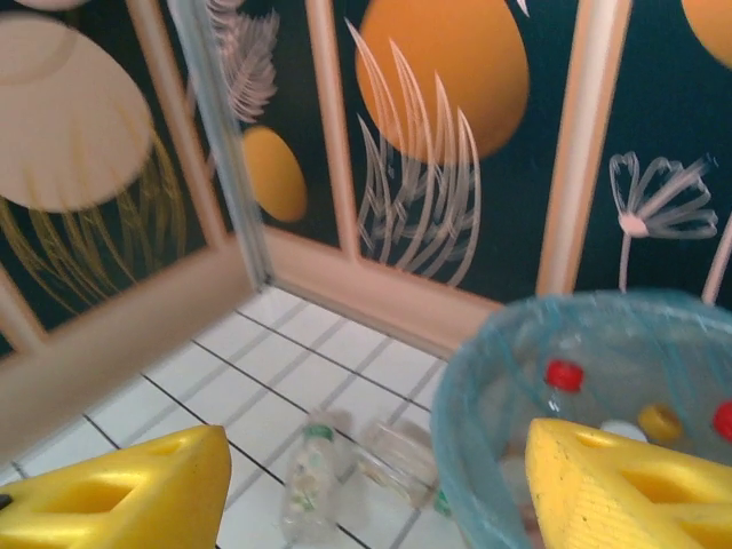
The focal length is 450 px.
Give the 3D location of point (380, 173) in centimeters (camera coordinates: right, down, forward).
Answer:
(2.2, -15.6, 66.6)

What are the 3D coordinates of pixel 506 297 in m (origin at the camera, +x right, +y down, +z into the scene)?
(0.199, 0.026, 0.640)

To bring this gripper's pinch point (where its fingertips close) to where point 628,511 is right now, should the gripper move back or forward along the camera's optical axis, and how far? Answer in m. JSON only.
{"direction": "back", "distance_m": 0.035}

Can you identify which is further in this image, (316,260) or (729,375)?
(316,260)

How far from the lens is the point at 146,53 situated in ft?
2.27

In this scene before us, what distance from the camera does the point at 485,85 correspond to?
0.51 m

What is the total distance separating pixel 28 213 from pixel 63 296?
139 mm

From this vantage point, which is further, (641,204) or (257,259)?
(257,259)

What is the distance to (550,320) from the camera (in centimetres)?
37.5

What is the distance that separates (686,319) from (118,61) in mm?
782

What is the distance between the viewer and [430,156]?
0.60 meters

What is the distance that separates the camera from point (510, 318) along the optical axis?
0.36 metres

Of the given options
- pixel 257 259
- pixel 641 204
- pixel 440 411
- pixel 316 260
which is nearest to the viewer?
pixel 440 411

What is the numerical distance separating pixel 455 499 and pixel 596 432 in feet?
0.65

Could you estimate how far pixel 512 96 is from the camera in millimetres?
493

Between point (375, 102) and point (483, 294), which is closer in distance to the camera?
point (375, 102)

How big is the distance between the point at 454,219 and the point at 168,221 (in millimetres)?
509

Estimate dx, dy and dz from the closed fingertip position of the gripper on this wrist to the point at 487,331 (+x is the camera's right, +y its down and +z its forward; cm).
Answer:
(9.4, 0.6, 26.1)

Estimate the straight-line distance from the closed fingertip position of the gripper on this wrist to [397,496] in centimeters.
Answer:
50.7

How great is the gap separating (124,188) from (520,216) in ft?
2.01

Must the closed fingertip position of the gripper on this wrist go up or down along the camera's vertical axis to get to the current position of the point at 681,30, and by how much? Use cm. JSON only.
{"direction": "up", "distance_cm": 24.6}

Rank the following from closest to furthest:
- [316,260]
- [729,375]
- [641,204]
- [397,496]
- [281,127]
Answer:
[729,375]
[641,204]
[397,496]
[281,127]
[316,260]

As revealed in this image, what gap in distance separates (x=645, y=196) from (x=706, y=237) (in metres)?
0.07

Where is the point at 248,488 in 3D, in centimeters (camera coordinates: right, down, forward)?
(-15.0, 26.8, 57.5)

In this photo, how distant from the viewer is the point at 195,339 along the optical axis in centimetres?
82.8

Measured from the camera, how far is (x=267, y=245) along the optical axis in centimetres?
95.9

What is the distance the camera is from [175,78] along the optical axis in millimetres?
737
